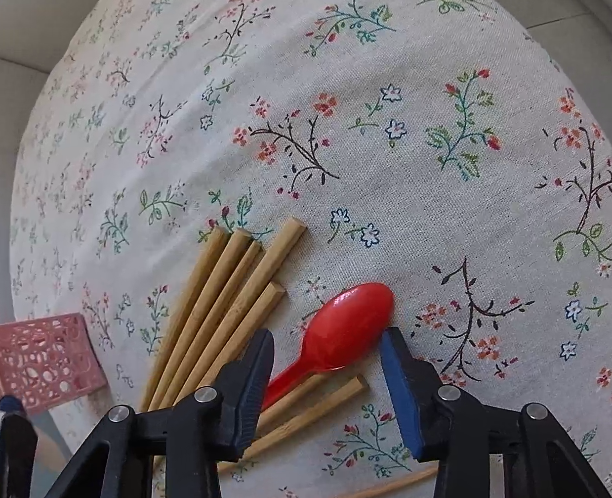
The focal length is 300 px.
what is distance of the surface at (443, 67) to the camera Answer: 10.9cm
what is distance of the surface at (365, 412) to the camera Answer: 12.5cm
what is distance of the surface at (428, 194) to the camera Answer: 11.5cm
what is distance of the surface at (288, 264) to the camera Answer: 13.9cm
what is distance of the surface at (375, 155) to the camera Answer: 12.3cm
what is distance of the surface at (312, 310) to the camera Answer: 13.4cm
